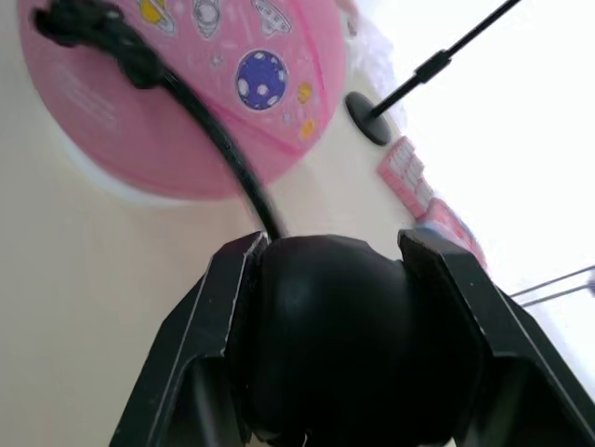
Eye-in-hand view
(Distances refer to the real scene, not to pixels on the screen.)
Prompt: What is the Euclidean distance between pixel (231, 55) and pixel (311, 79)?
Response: 49 mm

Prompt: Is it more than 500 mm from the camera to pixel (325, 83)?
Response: no

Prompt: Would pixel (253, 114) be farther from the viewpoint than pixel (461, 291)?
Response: yes

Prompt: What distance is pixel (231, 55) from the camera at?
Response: 165 mm

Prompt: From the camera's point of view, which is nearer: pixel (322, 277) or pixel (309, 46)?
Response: pixel (322, 277)

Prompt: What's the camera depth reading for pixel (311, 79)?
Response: 195 mm

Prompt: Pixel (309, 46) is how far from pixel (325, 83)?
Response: 25 mm

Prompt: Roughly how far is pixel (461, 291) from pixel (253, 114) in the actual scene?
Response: 146 mm

